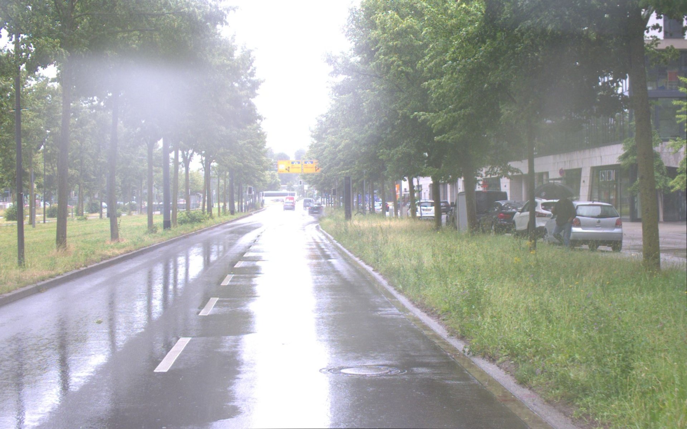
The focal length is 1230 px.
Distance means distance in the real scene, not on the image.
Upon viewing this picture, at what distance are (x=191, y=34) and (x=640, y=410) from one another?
23.4m

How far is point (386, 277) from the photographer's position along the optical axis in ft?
88.4

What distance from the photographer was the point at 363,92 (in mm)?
40932

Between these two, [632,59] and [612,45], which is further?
[632,59]

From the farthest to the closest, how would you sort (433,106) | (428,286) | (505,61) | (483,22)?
(433,106) > (483,22) > (505,61) > (428,286)

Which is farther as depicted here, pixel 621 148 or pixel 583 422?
pixel 621 148

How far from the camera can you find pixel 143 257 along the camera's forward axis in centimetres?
3233

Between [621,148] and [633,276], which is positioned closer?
[633,276]

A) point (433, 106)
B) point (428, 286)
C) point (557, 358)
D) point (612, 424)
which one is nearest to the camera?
point (612, 424)

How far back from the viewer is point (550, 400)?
30.3 ft

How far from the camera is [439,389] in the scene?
38.5 meters

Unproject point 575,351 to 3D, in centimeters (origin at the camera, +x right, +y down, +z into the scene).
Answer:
(222, 133, 1160)

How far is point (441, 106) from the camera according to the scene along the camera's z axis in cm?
3800

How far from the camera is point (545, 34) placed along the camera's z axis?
69.1 feet

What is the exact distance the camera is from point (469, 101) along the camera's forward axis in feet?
107

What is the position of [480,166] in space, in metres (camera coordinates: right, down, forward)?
(4.64, -1.46, 40.88)

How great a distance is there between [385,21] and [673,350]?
101ft

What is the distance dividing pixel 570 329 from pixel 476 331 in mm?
1769

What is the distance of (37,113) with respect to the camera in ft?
239

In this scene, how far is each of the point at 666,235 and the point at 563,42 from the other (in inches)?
148

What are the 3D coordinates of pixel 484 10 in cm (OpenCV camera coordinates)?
(308, -426, 2638)

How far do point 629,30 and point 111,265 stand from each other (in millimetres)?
12444

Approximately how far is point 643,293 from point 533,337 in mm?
6688
